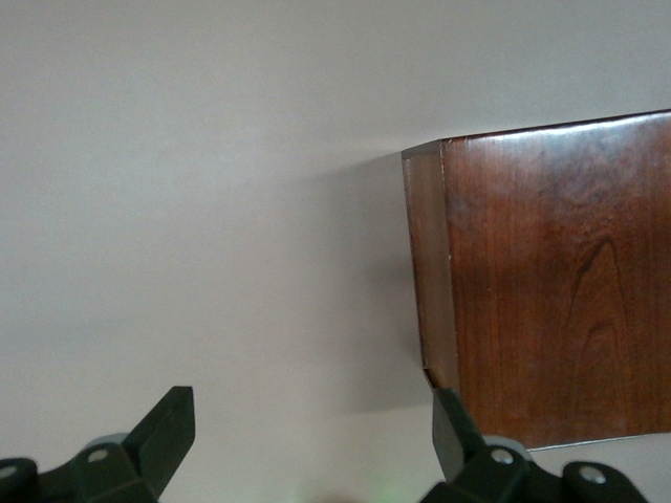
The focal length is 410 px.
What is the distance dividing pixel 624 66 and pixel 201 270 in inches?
26.61

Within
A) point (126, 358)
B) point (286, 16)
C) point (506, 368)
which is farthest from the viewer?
point (126, 358)

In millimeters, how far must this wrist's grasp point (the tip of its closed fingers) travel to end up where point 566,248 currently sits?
342

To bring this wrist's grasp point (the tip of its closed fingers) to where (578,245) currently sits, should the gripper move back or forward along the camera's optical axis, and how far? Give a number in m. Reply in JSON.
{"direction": "forward", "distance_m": 0.236}

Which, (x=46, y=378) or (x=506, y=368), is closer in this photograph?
(x=506, y=368)

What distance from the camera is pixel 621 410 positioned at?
43.7cm

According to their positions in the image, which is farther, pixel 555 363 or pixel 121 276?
pixel 121 276

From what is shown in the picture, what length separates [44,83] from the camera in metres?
0.559

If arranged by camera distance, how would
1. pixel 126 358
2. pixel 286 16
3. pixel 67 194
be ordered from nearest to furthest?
pixel 286 16 → pixel 67 194 → pixel 126 358

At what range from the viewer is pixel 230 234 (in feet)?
1.983

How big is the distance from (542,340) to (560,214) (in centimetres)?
13.1

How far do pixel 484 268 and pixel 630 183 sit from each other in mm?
161

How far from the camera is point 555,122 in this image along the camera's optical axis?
58.1cm

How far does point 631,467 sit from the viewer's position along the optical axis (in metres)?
0.694

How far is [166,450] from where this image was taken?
12.7cm

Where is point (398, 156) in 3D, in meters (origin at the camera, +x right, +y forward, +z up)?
(0.087, 0.586, 0.143)

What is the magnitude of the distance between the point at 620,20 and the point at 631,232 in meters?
0.352

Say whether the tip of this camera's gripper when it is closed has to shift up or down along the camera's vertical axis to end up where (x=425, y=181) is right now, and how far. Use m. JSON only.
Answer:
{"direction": "up", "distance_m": 0.147}

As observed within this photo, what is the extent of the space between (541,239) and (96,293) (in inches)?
24.26

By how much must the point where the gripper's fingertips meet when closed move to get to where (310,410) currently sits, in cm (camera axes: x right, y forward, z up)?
(-3.5, 49.8, -19.0)

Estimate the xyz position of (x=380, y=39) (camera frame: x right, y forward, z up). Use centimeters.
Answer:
(5.7, 55.5, 29.8)

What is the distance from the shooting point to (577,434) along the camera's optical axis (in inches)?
17.37

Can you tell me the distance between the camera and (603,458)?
690 millimetres

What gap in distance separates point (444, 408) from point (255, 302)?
51.8cm

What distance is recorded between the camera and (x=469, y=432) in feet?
0.386

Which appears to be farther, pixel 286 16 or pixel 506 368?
pixel 286 16

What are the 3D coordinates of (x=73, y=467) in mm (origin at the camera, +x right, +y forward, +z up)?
(-68, 104, -55)
